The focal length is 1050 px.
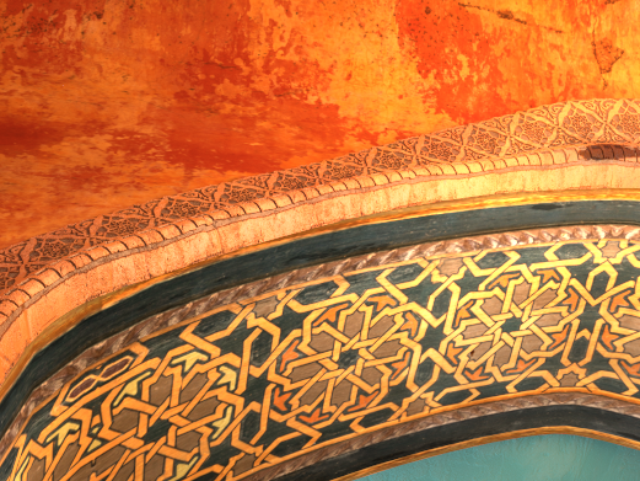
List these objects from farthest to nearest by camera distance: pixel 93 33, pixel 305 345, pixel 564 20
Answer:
pixel 564 20 > pixel 93 33 > pixel 305 345

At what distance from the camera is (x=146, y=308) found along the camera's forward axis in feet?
9.16

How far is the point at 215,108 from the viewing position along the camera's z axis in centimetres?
354

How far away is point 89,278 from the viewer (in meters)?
2.56

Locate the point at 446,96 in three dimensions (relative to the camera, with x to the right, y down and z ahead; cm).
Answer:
(45, -51, 371)

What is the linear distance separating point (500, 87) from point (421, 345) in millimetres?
970

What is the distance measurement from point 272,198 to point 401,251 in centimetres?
58

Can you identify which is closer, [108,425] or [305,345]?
[108,425]

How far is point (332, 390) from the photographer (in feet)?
11.5

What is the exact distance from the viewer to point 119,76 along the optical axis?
3573mm

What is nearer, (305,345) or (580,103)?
(305,345)

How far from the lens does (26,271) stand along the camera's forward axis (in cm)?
260

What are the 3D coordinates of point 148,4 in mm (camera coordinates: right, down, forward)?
(-578, -799, 3721)

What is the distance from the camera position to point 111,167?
3.17 metres

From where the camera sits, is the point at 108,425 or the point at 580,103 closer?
the point at 108,425

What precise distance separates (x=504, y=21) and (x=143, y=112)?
4.48ft

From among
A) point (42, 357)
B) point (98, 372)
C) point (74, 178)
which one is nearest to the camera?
point (42, 357)

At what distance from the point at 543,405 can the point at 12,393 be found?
7.60 feet

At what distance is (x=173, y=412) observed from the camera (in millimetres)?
3071

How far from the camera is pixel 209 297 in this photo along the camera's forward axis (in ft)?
9.69

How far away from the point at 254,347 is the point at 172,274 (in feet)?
1.56

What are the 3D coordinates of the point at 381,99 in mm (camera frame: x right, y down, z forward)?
(214, -491, 3666)

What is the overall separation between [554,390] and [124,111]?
1.93m
